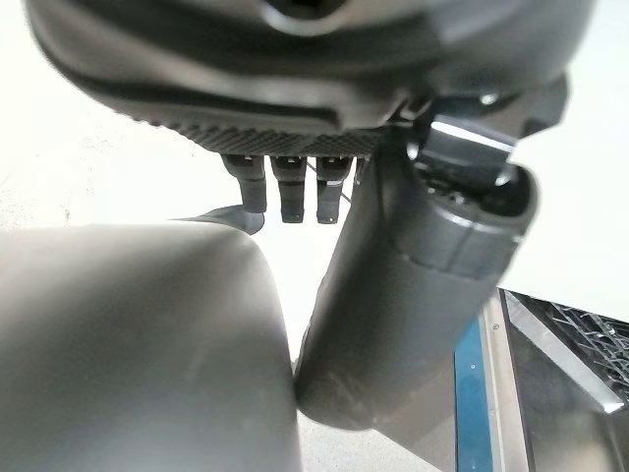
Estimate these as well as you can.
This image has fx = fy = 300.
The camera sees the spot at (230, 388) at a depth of 6.2 centimeters.
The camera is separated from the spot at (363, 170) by 6.6 centimeters.
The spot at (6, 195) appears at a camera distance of 62.2 centimeters.
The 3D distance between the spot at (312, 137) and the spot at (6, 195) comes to 88.2 centimeters.
